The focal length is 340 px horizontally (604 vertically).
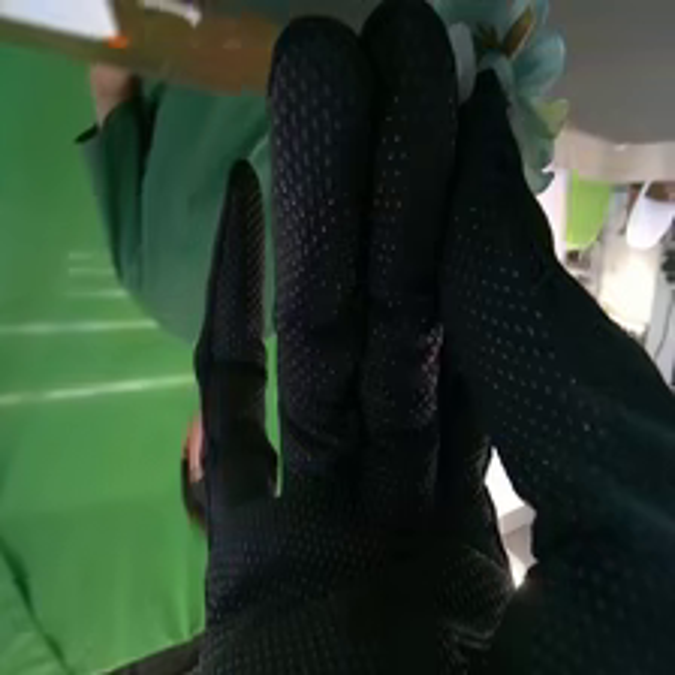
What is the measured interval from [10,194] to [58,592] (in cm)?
66.0

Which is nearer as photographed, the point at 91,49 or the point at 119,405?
the point at 91,49

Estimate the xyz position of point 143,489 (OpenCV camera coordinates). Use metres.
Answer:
(-0.655, 0.288, 1.120)

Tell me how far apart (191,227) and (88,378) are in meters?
0.558

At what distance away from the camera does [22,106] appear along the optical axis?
0.821 metres

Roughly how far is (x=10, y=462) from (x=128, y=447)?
0.270 m

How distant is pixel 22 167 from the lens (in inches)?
32.75

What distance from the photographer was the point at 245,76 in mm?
236

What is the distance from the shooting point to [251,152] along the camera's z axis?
2.211 feet

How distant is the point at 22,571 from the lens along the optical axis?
0.964 metres

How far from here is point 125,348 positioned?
1.014 metres

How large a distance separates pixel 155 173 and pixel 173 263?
0.348ft

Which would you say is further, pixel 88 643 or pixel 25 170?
pixel 88 643

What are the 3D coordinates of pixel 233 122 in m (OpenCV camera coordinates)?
(-0.207, -0.231, 0.655)

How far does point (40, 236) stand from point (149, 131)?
41.6 cm

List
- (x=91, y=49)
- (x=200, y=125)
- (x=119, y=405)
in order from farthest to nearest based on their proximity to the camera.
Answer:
(x=119, y=405)
(x=200, y=125)
(x=91, y=49)

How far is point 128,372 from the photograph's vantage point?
3.380 ft

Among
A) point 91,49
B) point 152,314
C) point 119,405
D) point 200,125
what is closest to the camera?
point 91,49

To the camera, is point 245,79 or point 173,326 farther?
point 173,326

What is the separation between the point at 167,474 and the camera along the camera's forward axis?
115.6 cm

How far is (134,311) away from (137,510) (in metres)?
0.386

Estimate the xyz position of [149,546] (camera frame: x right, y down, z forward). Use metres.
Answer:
(-0.651, 0.405, 1.149)

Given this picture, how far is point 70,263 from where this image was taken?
907mm
